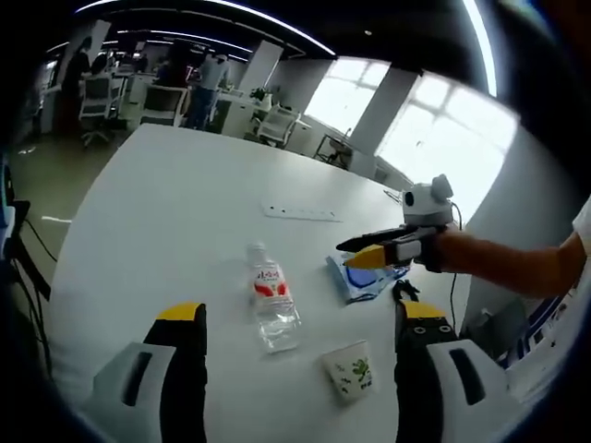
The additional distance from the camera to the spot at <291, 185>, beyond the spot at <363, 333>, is 38.3cm.
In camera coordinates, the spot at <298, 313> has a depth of 29.3cm.
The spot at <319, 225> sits 55.6cm from the camera.
